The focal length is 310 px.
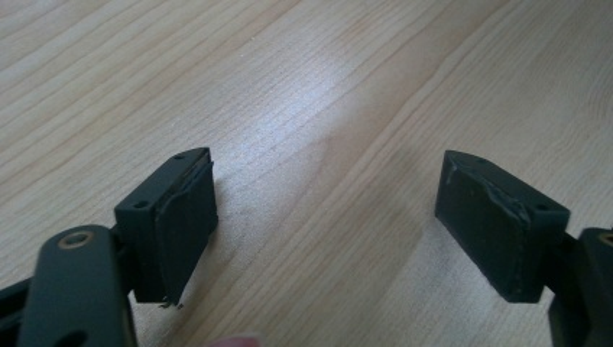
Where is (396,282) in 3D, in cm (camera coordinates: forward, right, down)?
(10.3, 3.0, 3.6)

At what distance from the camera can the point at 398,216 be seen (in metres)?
0.111

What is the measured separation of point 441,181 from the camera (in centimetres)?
9.5

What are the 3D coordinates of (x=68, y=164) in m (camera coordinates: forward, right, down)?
(0.104, -0.079, -0.003)

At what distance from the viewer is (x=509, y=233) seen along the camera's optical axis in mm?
70

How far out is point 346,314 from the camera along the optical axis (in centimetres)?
9.8

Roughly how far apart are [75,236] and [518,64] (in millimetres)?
177

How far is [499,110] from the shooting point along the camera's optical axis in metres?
0.132

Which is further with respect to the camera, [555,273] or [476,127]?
[476,127]

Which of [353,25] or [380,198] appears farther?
[353,25]

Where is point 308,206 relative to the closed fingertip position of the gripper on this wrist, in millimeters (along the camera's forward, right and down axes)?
(1, -4, 16)

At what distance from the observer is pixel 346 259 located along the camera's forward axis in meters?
0.104

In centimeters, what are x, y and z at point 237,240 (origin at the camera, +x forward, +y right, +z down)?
(10.2, -2.2, 2.2)

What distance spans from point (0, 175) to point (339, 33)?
0.134m

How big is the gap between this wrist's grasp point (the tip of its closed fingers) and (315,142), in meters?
0.012

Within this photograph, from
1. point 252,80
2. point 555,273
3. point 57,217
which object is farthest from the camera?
point 252,80

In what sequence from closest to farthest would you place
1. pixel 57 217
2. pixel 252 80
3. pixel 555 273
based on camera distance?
1. pixel 555 273
2. pixel 57 217
3. pixel 252 80

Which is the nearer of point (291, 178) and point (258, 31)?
point (291, 178)

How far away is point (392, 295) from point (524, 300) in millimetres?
39

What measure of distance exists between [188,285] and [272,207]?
35mm

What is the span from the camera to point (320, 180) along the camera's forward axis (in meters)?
0.112

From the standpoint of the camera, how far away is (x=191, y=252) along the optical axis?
7.8cm

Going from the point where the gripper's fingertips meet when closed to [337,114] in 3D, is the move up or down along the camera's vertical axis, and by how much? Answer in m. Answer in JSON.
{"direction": "up", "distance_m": 0.018}

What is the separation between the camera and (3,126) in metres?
0.106

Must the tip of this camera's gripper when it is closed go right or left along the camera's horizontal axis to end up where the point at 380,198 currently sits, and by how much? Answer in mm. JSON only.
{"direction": "right", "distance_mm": 22}

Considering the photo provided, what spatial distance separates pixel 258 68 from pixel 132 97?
0.048 meters

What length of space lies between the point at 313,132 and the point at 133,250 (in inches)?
2.88
